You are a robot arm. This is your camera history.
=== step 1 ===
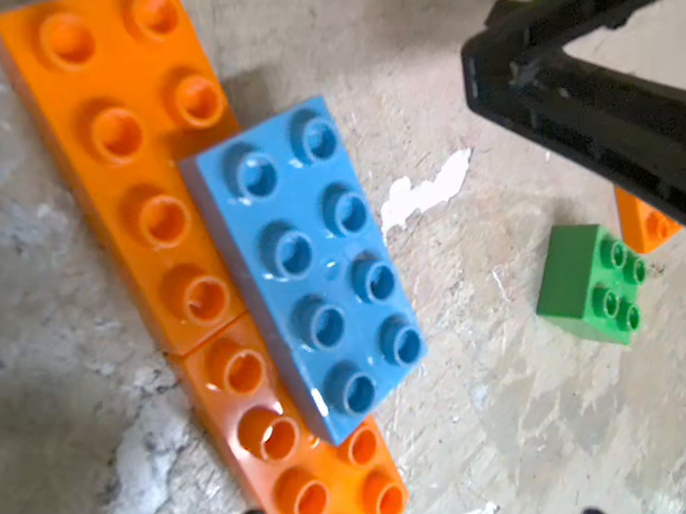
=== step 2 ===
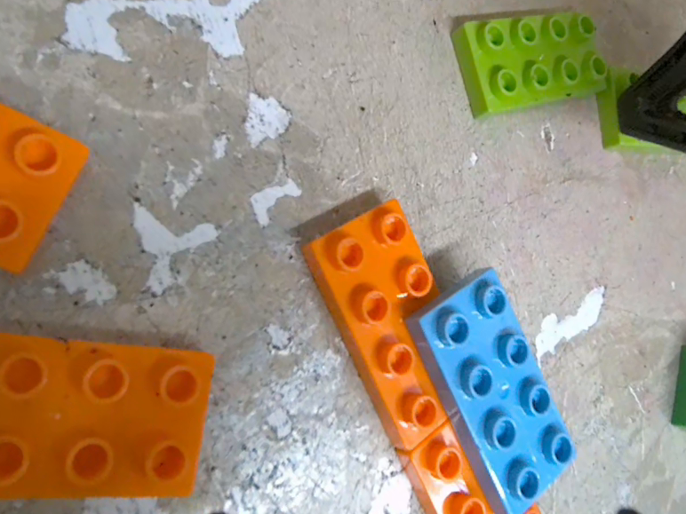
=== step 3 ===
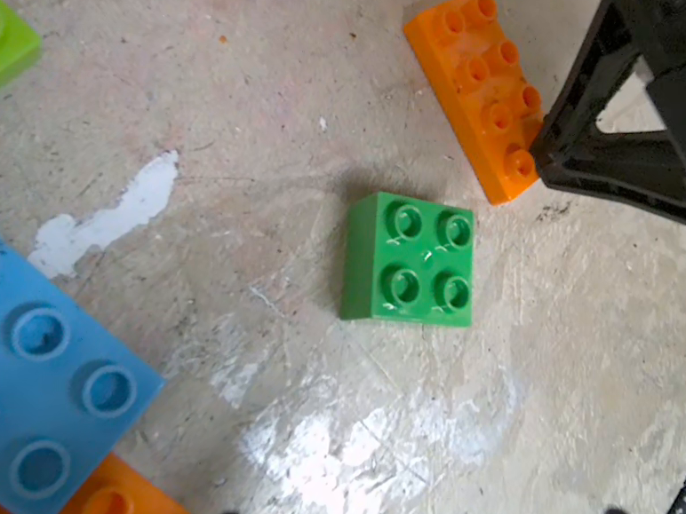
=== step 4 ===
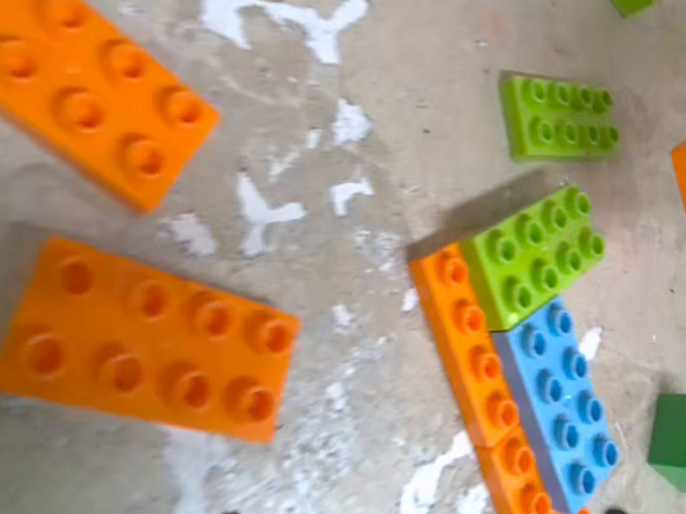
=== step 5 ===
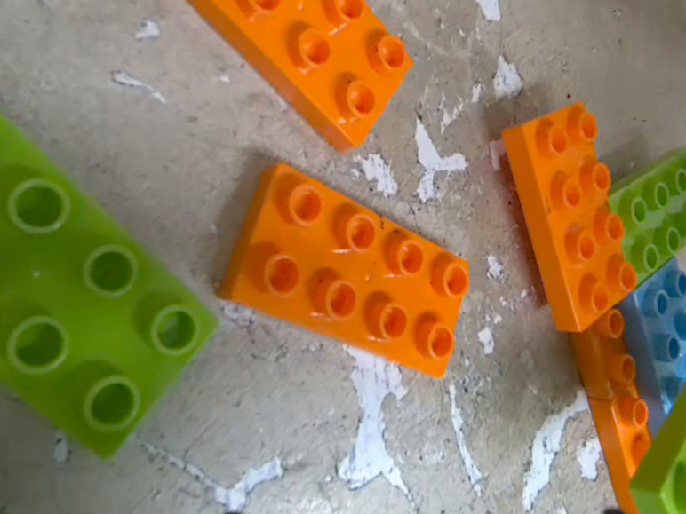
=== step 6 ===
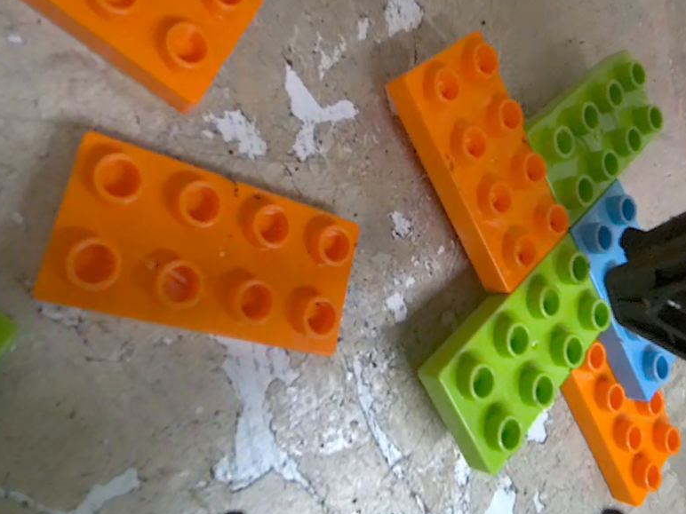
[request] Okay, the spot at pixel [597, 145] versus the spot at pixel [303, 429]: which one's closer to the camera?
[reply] the spot at pixel [303, 429]
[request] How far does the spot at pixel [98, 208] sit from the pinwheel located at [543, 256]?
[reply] 11.5 cm
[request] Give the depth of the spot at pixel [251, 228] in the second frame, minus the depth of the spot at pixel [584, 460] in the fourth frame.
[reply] -3.3 cm
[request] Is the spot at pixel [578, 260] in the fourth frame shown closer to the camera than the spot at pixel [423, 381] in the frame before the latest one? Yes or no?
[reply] no
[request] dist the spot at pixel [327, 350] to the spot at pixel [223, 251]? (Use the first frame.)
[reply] 2.8 cm
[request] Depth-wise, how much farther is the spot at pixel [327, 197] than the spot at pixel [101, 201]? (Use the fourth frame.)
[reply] 3.4 cm
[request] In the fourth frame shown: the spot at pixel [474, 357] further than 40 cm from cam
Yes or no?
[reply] no
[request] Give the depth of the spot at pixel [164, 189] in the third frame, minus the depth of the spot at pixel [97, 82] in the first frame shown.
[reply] 4.4 cm
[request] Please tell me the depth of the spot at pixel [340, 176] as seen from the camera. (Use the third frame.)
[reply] 17.6 cm
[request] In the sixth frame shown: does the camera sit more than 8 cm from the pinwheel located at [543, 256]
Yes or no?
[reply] yes
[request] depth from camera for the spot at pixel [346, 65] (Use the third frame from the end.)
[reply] 20.1 cm
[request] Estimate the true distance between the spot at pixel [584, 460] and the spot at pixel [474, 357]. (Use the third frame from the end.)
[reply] 5.7 cm
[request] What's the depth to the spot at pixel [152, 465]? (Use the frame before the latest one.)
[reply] 13.6 cm
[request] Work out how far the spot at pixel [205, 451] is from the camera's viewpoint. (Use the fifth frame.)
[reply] 14.1 cm
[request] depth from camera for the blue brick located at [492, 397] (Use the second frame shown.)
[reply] 18.0 cm
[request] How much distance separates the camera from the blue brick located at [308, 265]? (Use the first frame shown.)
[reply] 12.5 cm
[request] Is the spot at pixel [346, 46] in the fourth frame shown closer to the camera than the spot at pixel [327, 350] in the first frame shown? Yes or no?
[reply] no
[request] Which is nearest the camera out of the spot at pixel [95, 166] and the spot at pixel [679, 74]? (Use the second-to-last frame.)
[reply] the spot at pixel [95, 166]
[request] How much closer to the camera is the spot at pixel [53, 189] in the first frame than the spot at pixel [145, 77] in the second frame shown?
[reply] 5.0 cm
